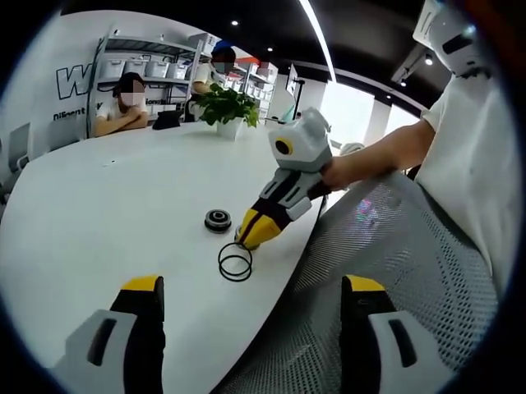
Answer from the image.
Suppose a person claims the potted plant is closer to the lens than the metal wheel. Is that person wrong or right?

wrong

With view-space z negative in front of the camera, would the metal wheel or the potted plant have a z of greater magnitude? Answer the metal wheel or the potted plant.

the potted plant

